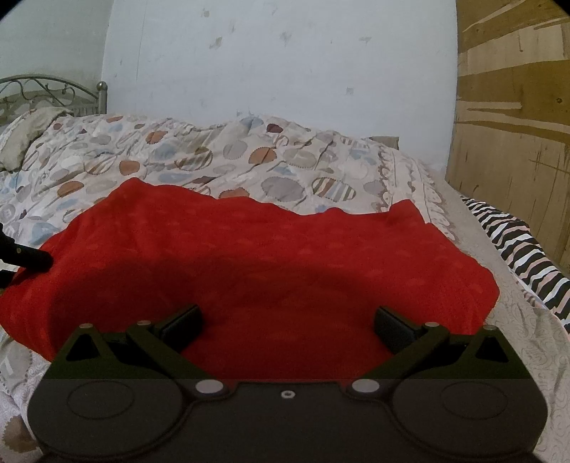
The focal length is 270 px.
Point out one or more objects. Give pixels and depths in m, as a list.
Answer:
- bedspread (185, 160): 0.536 m
- striped fabric (513, 242): 0.393 m

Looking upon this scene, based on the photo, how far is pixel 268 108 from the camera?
133.2 centimetres

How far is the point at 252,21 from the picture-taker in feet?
3.620

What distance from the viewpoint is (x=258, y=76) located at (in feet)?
4.117

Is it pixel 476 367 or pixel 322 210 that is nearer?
pixel 476 367

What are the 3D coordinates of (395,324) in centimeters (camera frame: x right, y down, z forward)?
(4.8, 3.6, 11.0)

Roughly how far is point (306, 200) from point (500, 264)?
32.4 cm

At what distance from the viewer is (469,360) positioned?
61 mm

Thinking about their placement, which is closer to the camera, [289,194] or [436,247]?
[436,247]

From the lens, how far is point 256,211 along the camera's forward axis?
11.52 inches

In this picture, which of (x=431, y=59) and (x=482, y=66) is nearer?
(x=482, y=66)

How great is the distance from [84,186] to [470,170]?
4.682 ft

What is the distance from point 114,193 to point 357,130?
131.1cm

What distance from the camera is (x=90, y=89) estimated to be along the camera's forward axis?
1.232 meters

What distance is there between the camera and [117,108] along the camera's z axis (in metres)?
1.418

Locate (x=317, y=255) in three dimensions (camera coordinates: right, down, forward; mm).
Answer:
(25, 8, 224)

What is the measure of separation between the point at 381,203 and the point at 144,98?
171.6 centimetres

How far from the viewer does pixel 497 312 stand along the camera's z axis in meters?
0.181
